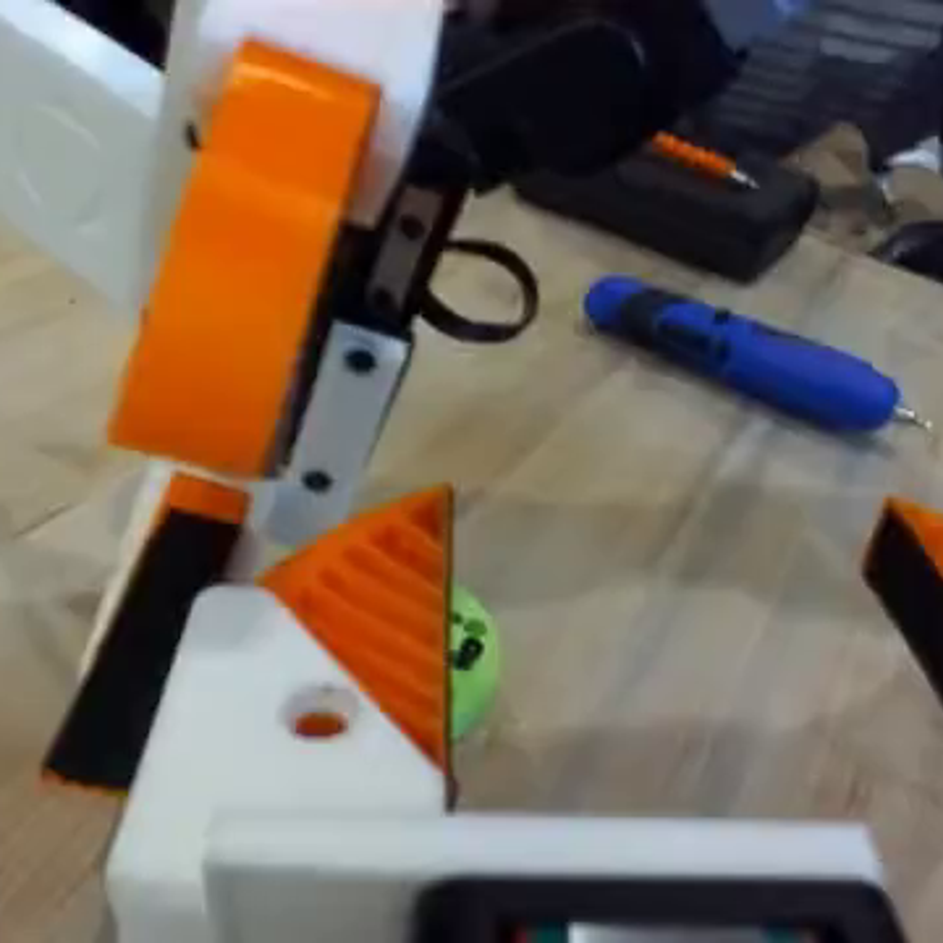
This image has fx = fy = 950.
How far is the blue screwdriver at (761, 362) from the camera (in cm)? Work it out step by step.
Real size ≈ 23.5 cm
Edges: (588, 296), (921, 424)
Size in the image = sqrt((921 - 588)^2 + (424 - 296)^2) = 357 px
Distance = focal length * real size / size in the image = 950 * 23.5 / 357 = 62.5 cm
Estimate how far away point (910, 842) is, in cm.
35.2
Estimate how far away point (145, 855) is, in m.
0.094
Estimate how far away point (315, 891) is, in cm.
9.3
